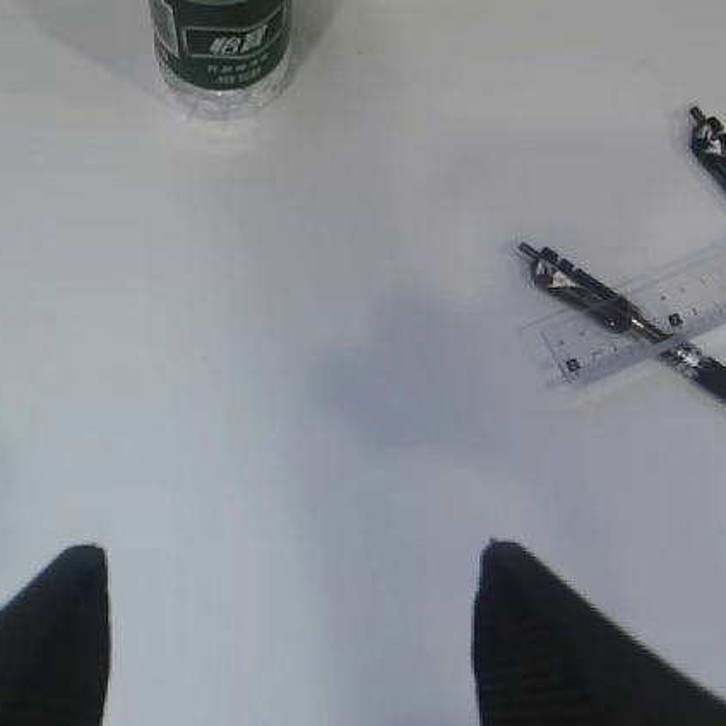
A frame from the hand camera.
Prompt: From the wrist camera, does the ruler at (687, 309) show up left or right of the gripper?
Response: right

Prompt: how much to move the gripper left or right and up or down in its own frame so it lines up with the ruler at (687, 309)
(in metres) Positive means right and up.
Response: [0.179, -0.032]

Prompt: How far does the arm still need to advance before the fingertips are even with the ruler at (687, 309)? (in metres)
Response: 0.264

